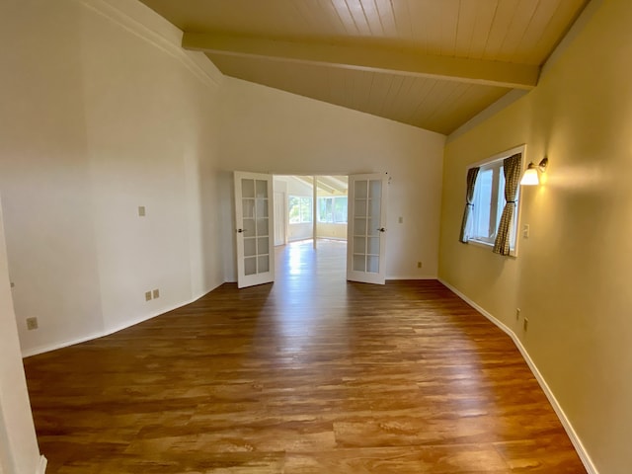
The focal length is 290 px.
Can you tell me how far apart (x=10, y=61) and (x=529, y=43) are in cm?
426

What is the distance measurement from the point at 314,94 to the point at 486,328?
4.21 meters

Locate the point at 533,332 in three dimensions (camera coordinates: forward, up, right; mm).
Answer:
(2473, -825, 1886)

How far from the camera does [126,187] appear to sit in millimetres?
3168

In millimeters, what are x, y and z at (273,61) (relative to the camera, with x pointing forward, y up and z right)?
(3875, 2379, -583)

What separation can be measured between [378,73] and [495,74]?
1270mm

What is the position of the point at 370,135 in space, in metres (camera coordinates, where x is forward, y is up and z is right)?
(5.11, 1.81, 0.98)

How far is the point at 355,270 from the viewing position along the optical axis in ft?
17.3

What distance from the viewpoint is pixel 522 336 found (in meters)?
2.70

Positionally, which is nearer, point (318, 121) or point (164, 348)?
point (164, 348)

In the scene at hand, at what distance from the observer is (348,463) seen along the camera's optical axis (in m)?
1.55

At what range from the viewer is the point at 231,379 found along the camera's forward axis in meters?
2.28

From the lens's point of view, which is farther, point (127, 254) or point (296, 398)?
point (127, 254)

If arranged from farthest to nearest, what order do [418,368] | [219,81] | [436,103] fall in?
[219,81] → [436,103] → [418,368]

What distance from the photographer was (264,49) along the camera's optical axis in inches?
126

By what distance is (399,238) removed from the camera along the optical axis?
5262 millimetres

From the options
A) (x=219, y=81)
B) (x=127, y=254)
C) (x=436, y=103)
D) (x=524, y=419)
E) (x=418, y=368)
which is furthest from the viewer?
(x=219, y=81)

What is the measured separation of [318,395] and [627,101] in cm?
253

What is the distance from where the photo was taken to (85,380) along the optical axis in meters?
2.26

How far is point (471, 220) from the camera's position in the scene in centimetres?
414

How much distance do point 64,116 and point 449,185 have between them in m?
5.08

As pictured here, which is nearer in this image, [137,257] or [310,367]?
[310,367]

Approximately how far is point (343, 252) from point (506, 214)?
5397 millimetres
